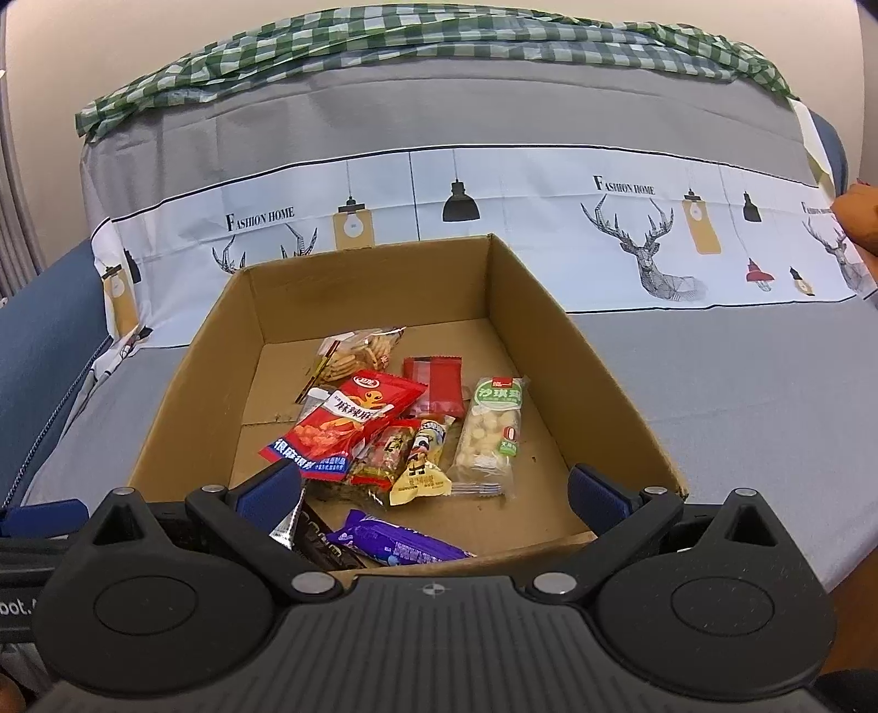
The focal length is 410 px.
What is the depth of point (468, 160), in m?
0.583
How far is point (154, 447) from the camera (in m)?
0.200
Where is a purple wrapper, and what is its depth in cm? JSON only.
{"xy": [395, 542], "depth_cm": 23.1}
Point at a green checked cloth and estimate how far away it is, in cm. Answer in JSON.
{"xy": [383, 49], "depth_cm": 50.5}
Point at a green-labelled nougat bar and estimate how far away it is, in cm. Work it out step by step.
Location: (490, 433)
Opposite edges: (464, 432), (518, 439)
Apparent size = √((518 - 464)² + (439 - 432)²) = 54 px
True size ≈ 3.9 cm
Depth = focal length × true size / apparent size = 410 × 3.9 / 54 = 29.6 cm
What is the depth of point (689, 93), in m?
0.569
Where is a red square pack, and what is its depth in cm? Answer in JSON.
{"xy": [435, 384], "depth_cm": 36.7}
